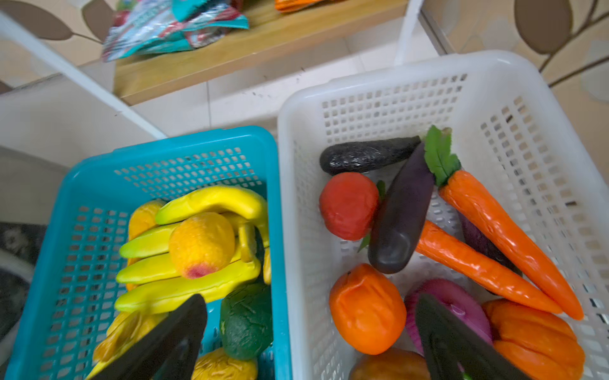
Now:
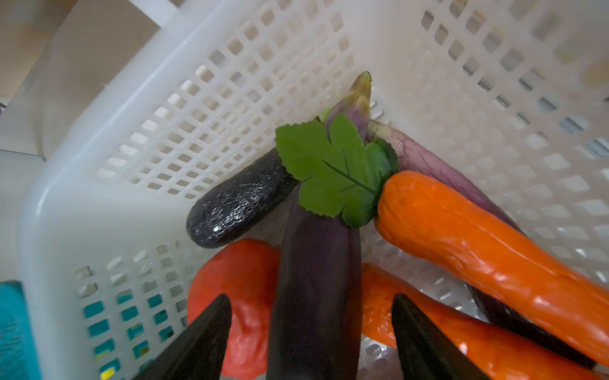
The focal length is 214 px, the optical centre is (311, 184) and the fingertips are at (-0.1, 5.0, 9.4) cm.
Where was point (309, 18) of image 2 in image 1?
[446, 92]
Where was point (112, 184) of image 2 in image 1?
[319, 112]
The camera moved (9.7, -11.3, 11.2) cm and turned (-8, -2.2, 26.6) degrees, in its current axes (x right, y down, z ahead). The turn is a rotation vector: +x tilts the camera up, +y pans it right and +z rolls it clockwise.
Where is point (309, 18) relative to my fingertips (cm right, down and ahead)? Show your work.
Same point in image 1: (446, 92)
Lens distortion: small
Corrected for the turn = (446, 92) rotated by (8, 2.2, -26.6) degrees = (401, -9)
Disparity in x = 401 - 309 = 92 px
Pixels from centre = 401 - 311 = 90 px
Depth = (focal length * move right - pixels from centre * move ahead) / disparity = (214 * 9.7 - 90 * 11.2) / 92 = (2075.8 - 1008) / 92 = 1067.8 / 92 = 11.6 cm
Right of the camera ≈ -0.2 cm
Down from the camera ≈ -8.5 cm
Offset = (right, down, depth) - fingertips = (-0.2, -8.5, 11.6) - (-0.1, 5.0, 9.4) = (-0.1, -13.5, 2.2) cm
Is that point where the fingertips would close? no
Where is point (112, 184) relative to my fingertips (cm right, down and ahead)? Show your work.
Same point in image 1: (319, 112)
Lens distortion: small
Corrected for the turn = (319, 112) rotated by (8, 2.2, -26.6) degrees = (286, 80)
Disparity in x = 286 - 112 = 174 px
Pixels from centre = 286 - 311 = -25 px
Depth = (focal length * move right - pixels from centre * move ahead) / disparity = (214 * 9.7 - (-25) * 11.2) / 174 = (2075.8 - (-280)) / 174 = 2355.8 / 174 = 13.5 cm
Right of the camera ≈ -12.7 cm
Down from the camera ≈ 0.0 cm
Offset = (right, down, depth) - fingertips = (-12.7, 0.0, 13.5) - (-0.1, 5.0, 9.4) = (-12.6, -5.0, 4.1) cm
Is that point where the fingertips would close? no
